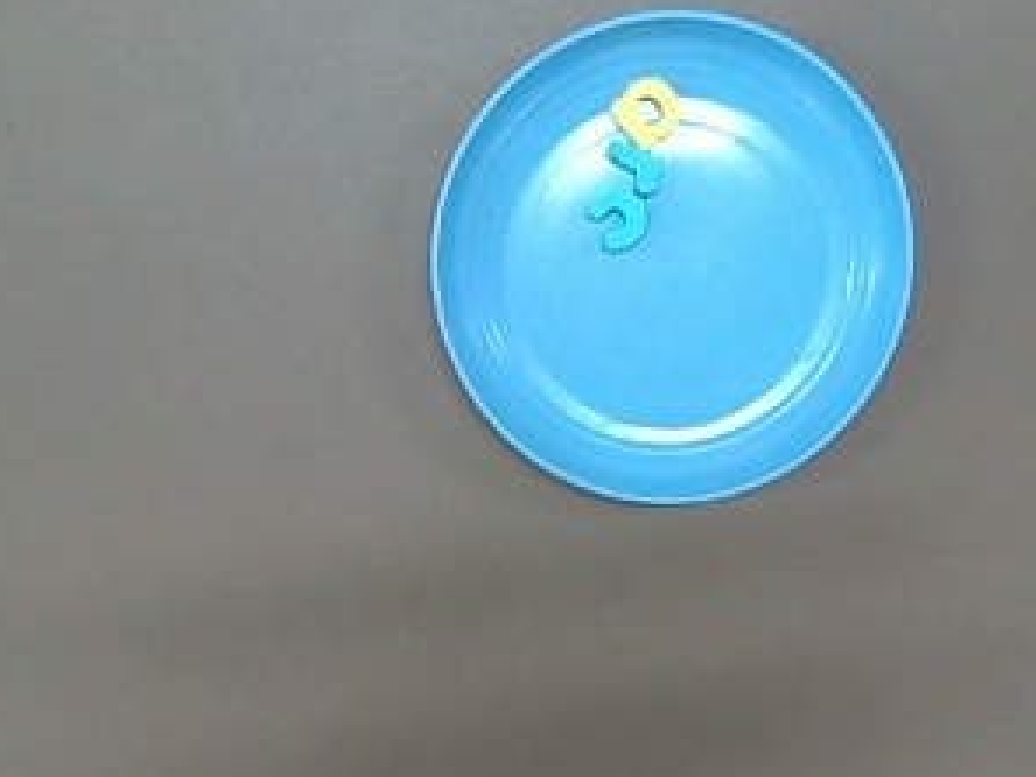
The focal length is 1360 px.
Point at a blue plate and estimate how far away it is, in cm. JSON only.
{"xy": [684, 365], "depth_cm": 57.9}
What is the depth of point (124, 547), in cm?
59.7
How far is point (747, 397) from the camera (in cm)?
58.3
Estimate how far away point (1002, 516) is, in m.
0.607
